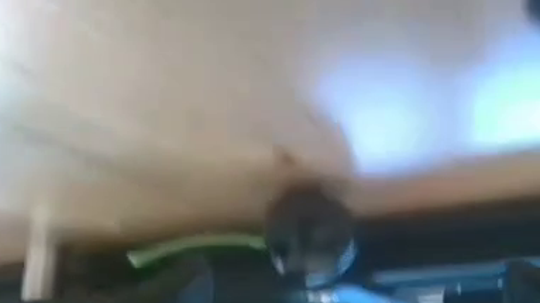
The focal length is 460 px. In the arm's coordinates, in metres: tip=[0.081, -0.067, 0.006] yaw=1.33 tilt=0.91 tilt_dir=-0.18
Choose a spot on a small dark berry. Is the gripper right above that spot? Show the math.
Small dark berry: pixel (310, 234)
Spot straight below the gripper: (355, 217)
Error right in the image ≈ -0.011 m
Error up in the image ≈ -0.001 m
Image right, in the arm's axes = (cos(yaw), sin(yaw)) = (cos(1.33), sin(1.33)) = (0.238, 0.971)
Image up, in the arm's axes = (-sin(yaw), cos(yaw)) = (-0.971, 0.238)
Move = error right * image right + error up * image up = -0.011 * (0.238, 0.971) + (-0.001) * (-0.971, 0.238) = (-0.002, -0.011) m
Goal = tip + move = (0.081, -0.067) + (-0.002, -0.011) = (0.079, -0.078) m
Length of the move = sqrt((-0.002)^2 + (-0.011)^2) = 0.011 m
Lined up (within 0.02 m)? 0.011 < 0.02, so yes
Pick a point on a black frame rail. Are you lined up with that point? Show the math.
Black frame rail: pixel (429, 278)
Spot straight below the gripper: (355, 217)
Error right in the image ≈ 0.026 m
Error up in the image ≈ -0.038 m
Image right, in the arm's axes = (cos(yaw), sin(yaw)) = (cos(1.33), sin(1.33)) = (0.238, 0.971)
Image up, in the arm's axes = (-sin(yaw), cos(yaw)) = (-0.971, 0.238)
Move = error right * image right + error up * image up = 0.026 * (0.238, 0.971) + (-0.038) * (-0.971, 0.238) = (0.043, 0.016) m
Goal = tip + move = (0.081, -0.067) + (0.043, 0.016) = (0.124, -0.051) m
Length of the move = sqrt(0.043^2 + 0.016^2) = 0.046 m
Lined up (within 0.02 m)? 0.046 >= 0.02, so no
